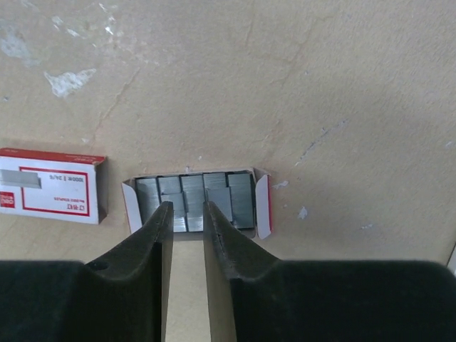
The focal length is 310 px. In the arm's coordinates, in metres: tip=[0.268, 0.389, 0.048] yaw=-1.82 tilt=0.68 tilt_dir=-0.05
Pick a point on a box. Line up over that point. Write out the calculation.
Box: at (48, 184)
Spot straight below the gripper: (195, 192)
Gap right in the image ≈ -0.085 m
Gap up in the image ≈ 0.003 m
Image right, in the arm's axes = (cos(yaw), sin(yaw)) = (cos(-1.82), sin(-1.82)) = (-0.247, -0.969)
Image up, in the arm's axes = (-sin(yaw), cos(yaw)) = (0.969, -0.247)
Move = gap right · image right + gap up · image up = -0.085 · (-0.247, -0.969) + 0.003 · (0.969, -0.247) = (0.024, 0.082) m
Target = tip + move = (0.268, 0.389) + (0.024, 0.082) = (0.292, 0.471) m
Length of the move = √(0.024² + 0.082²) = 0.085 m
Lined up before the move (within 0.02 m)? 0.085 ≥ 0.02, so no
